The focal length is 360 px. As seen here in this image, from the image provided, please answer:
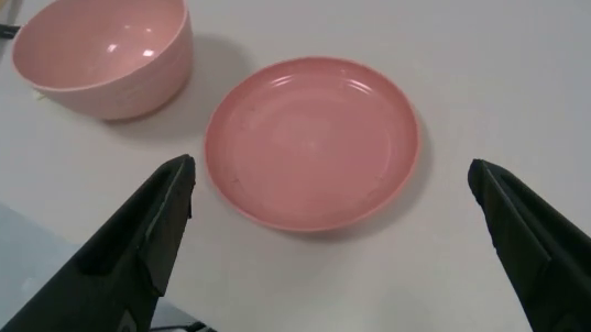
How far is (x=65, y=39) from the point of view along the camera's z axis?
35.0 centimetres

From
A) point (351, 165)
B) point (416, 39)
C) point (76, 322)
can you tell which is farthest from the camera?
point (416, 39)

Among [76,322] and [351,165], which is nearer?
[76,322]

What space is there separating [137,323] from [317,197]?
215 mm

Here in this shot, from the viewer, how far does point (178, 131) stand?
0.340 m

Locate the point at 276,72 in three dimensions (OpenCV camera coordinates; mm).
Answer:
(-17, -88, 344)

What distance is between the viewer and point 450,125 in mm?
324

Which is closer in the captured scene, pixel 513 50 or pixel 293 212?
pixel 293 212

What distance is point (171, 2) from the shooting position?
34.4cm

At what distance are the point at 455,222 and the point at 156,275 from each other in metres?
0.236

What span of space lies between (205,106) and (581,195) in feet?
1.092

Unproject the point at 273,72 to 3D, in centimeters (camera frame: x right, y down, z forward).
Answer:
(-2.0, -8.8, 34.4)

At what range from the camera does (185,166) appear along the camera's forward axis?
0.386 feet

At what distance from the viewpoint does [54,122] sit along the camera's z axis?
1.178 ft

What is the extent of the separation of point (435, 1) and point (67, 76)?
1.344 feet

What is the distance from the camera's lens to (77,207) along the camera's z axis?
302 millimetres

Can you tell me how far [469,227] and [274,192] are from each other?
153 mm

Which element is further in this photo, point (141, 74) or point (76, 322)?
point (141, 74)

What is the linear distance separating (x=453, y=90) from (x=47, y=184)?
37.9cm

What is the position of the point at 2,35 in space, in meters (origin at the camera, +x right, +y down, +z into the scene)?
(-0.342, -0.152, 0.438)

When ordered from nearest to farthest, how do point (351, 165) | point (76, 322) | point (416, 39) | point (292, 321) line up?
1. point (76, 322)
2. point (292, 321)
3. point (351, 165)
4. point (416, 39)

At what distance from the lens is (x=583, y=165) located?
289mm

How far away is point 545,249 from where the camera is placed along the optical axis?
0.083 m
